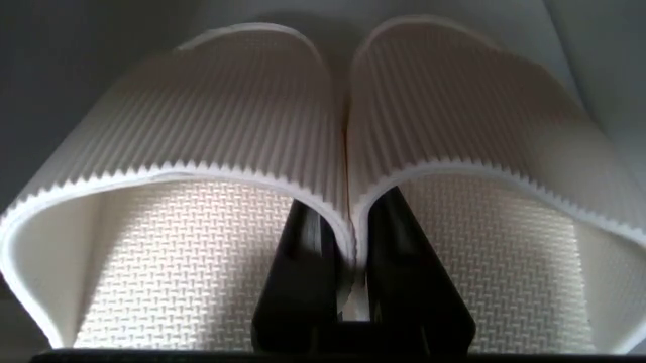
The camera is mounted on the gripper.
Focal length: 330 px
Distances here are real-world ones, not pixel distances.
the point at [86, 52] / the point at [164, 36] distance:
54 millimeters
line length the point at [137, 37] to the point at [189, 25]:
39 millimeters
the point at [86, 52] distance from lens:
236 millimeters
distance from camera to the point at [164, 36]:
249 millimeters
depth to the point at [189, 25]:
254 millimeters
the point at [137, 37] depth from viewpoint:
247 millimeters
